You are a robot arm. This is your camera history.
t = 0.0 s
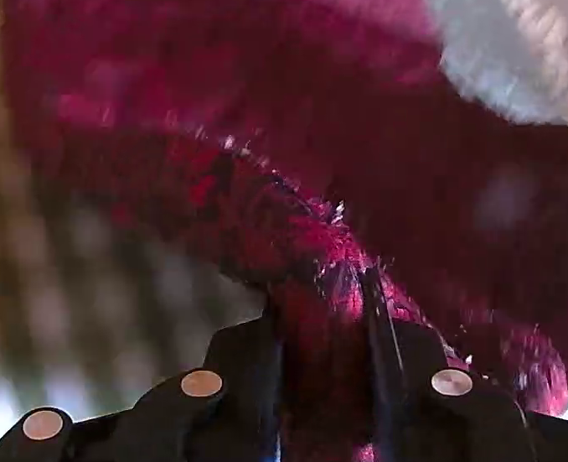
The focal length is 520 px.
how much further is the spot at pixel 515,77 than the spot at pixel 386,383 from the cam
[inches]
About 23.6 inches

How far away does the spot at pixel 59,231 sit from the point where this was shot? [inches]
About 7.4 inches

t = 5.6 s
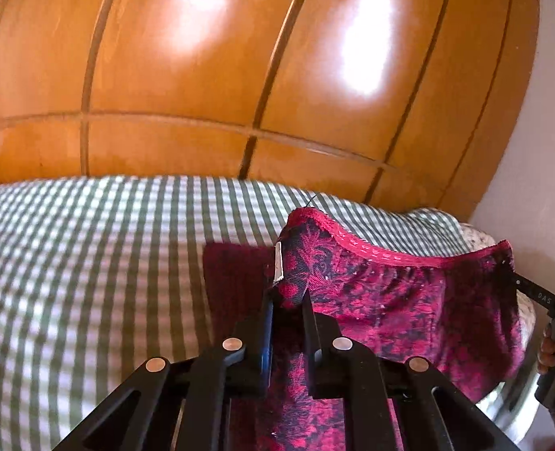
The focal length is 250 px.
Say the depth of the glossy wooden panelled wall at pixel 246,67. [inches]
About 17.3 inches

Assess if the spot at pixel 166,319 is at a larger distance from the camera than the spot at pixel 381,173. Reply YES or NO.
NO

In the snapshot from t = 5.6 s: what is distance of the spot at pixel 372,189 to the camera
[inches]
About 28.9 inches

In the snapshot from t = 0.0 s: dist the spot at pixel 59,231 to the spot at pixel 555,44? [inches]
About 45.3 inches

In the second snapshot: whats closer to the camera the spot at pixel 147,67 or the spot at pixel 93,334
The spot at pixel 93,334

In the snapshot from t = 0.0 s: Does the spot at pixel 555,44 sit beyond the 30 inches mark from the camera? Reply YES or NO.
YES

